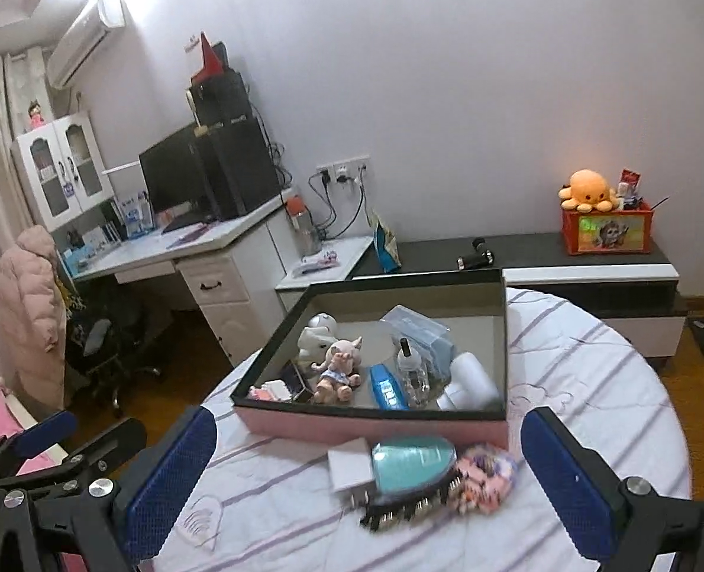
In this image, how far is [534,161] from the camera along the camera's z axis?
3.887 ft

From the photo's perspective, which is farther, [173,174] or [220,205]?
[173,174]

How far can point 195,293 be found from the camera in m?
1.382

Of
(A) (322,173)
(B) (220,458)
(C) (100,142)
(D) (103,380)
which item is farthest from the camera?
(C) (100,142)

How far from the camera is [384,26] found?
1114mm

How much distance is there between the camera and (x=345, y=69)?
125.7 cm

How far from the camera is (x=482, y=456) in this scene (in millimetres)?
264

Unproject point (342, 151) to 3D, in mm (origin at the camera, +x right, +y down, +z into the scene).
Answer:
(-41, -561, 1449)

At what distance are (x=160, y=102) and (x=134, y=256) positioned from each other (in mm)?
859

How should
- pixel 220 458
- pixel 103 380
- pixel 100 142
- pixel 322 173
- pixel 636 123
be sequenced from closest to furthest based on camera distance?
pixel 220 458 < pixel 636 123 < pixel 322 173 < pixel 103 380 < pixel 100 142

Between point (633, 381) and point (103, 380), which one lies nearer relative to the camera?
point (633, 381)

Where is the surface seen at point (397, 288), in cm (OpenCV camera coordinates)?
(6.3, 0.3, 50.5)

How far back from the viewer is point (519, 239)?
129.4cm

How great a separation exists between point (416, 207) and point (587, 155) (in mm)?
730

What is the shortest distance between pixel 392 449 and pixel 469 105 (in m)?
1.260

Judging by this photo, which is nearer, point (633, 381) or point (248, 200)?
point (633, 381)

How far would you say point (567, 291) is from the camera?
1009 mm

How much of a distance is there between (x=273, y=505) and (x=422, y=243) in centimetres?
130.7

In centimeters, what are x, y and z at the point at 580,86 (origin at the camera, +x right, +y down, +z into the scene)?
(79.7, -72.8, 97.1)

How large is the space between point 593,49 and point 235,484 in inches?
60.14

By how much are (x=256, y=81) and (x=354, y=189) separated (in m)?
0.669

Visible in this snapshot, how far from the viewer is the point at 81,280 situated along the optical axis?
178.8 centimetres

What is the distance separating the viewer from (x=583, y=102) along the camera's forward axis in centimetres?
99.4
